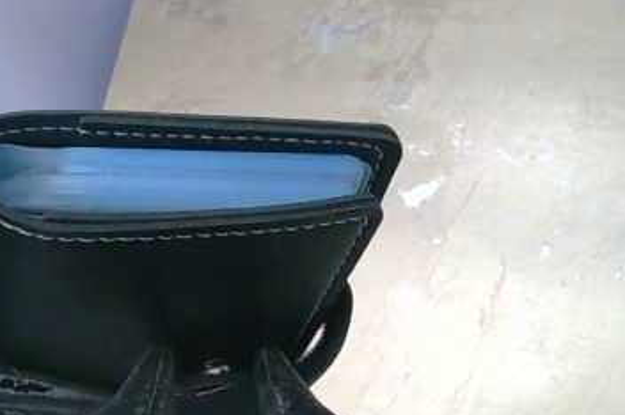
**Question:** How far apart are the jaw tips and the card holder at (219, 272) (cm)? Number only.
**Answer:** 3.5

